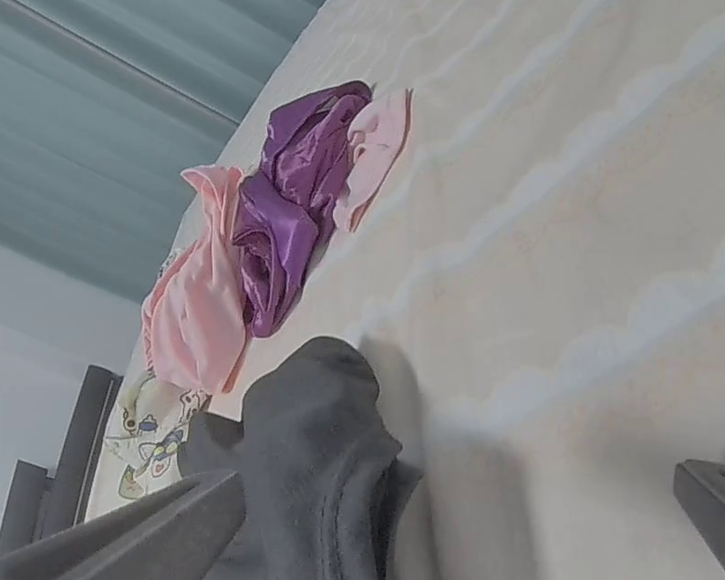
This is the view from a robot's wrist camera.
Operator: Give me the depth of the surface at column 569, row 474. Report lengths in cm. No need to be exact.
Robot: About 12 cm from the camera.
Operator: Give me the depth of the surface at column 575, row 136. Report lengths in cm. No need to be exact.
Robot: About 16 cm from the camera.
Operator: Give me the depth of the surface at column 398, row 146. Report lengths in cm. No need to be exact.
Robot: About 30 cm from the camera.
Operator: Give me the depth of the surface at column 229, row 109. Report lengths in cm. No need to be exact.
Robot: About 180 cm from the camera.
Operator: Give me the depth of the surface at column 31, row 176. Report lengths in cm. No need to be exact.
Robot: About 211 cm from the camera.
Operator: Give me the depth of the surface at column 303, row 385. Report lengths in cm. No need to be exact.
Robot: About 19 cm from the camera.
